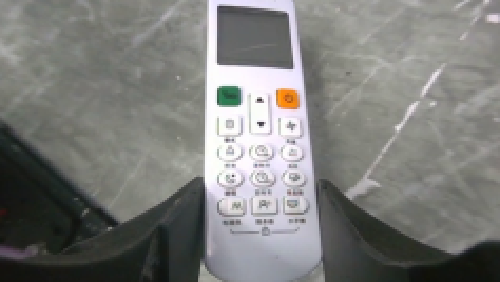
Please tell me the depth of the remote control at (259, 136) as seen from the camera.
14.3 centimeters
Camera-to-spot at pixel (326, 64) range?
22.2 centimeters
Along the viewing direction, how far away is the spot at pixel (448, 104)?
19.8 centimeters
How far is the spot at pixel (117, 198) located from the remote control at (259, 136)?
17.2 centimeters
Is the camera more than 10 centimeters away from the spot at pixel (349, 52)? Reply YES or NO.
YES
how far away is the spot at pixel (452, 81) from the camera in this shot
19.8 centimeters
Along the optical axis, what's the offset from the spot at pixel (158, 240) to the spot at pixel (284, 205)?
4.7 centimeters
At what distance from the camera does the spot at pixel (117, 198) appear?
27.1 centimeters
